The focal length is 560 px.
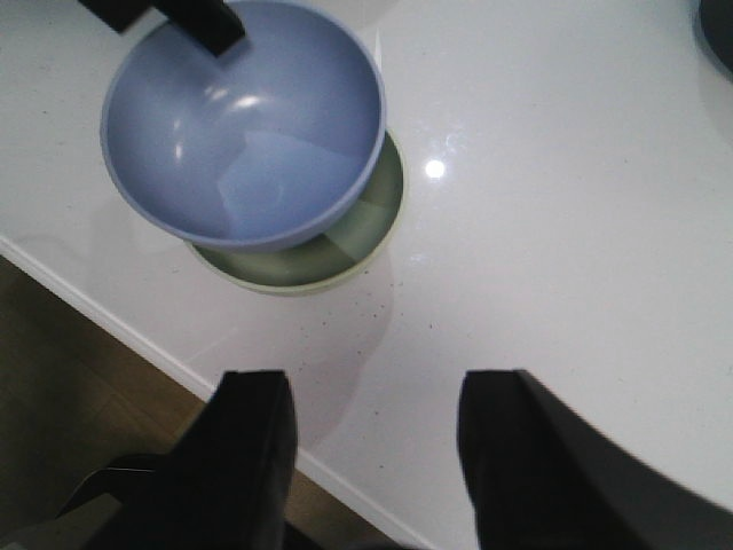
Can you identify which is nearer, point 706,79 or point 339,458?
point 339,458

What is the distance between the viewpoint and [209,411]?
0.098 meters

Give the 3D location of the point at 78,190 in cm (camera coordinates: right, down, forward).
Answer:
(-19.4, -4.9, 38.9)

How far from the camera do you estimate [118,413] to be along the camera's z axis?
1032mm

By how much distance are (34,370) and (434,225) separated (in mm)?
984

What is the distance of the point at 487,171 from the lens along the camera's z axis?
391 millimetres

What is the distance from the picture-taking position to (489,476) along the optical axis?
0.302ft

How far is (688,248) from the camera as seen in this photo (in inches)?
14.38

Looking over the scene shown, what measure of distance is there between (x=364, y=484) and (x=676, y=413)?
7.16 inches

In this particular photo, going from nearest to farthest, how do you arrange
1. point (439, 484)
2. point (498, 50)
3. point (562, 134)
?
1. point (439, 484)
2. point (562, 134)
3. point (498, 50)

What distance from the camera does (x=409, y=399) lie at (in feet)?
1.084

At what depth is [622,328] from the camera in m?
0.345

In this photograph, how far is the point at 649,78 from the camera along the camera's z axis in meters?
0.420

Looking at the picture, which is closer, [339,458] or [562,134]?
[339,458]

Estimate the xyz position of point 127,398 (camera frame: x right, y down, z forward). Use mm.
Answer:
(-431, 250, 1042)

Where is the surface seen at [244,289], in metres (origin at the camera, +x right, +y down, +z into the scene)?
(-0.075, 0.018, 0.359)

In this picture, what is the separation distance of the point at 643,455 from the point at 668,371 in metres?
0.052

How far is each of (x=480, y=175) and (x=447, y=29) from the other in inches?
5.29

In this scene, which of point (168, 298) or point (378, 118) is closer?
point (378, 118)

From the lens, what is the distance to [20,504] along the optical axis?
0.971 m

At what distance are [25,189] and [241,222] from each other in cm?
18.1

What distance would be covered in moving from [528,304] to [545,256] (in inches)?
1.41

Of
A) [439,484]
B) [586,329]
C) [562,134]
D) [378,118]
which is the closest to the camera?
[378,118]
